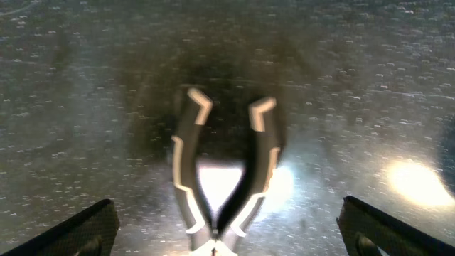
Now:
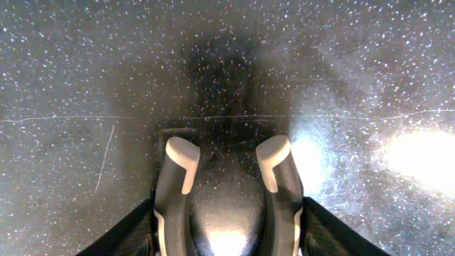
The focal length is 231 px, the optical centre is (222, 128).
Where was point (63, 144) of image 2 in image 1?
[108, 88]
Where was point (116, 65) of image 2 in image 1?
[155, 36]
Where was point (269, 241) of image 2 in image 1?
on the gripper
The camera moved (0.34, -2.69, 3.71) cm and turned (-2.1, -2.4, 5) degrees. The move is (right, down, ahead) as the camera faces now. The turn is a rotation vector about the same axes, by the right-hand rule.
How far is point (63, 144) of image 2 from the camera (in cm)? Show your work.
Match in image 1: (108, 88)
Lens distortion: small
Corrected for the turn = (108, 88) rotated by (2.1, 2.4, -5) degrees = (116, 90)
Disparity in y = 90 − 144 = -54 px
Pixels from centre = 90 − 128 = -38 px
Depth = (focal length × move down − pixels from centre × move ahead) / disparity = (231 × (-2.69) − (-38) × 3.71) / (-54) = (-621.39 − (-140.98)) / (-54) = -480.41 / (-54) = 8.9 cm
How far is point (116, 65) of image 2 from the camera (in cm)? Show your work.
Match in image 1: (155, 36)
Lens distortion: small
Corrected for the turn = (155, 36) rotated by (2.1, 2.4, -5) degrees = (156, 33)
Disparity in x = 156 − 116 = 40 px
Pixels from centre = 156 − 222 = -66 px
Depth = (focal length × move right − pixels from centre × move ahead) / disparity = (231 × 0.34 − (-66) × 3.71) / 40 = (78.54 − (-244.86)) / 40 = 323.4 / 40 = 8.1 cm
